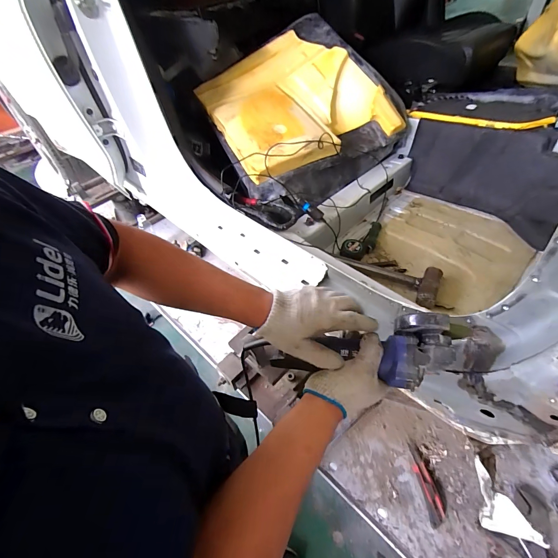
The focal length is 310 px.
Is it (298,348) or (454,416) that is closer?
(298,348)

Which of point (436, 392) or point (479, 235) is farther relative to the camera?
point (479, 235)

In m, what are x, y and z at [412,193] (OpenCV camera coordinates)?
(0.445, -0.286, 1.047)

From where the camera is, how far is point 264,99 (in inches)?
37.93

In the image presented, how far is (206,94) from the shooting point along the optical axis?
3.288ft

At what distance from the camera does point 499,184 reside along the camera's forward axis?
0.877 metres

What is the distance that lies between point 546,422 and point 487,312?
14.8cm

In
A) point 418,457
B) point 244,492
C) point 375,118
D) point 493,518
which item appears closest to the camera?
point 244,492

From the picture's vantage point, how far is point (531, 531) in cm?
46.8

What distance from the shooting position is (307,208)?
840 millimetres

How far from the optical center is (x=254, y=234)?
781mm

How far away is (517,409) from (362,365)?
212 mm

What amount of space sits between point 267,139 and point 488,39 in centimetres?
93.6

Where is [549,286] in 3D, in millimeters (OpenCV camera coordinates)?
(311, 9, 360)

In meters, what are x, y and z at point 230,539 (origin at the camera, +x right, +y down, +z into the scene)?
(-0.050, 0.268, 0.322)

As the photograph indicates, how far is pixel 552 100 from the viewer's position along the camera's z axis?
93.7cm

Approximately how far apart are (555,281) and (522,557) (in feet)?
2.311

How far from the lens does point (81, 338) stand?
0.243 metres

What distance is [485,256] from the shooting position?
2.651 feet

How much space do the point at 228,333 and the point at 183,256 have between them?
2.394 ft

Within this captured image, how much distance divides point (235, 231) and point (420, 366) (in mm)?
556

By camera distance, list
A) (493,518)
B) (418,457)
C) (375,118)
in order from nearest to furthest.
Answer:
1. (493,518)
2. (418,457)
3. (375,118)

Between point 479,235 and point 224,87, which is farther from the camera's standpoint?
point 224,87
